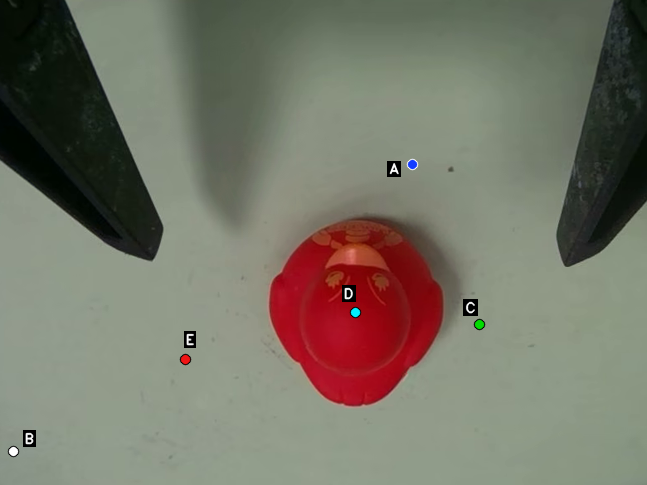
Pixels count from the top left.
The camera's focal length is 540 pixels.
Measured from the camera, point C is 16.3 cm away.
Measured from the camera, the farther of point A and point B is point B.
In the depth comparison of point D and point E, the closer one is point D.
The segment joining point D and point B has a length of 15.0 cm.
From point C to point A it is 5.6 cm.
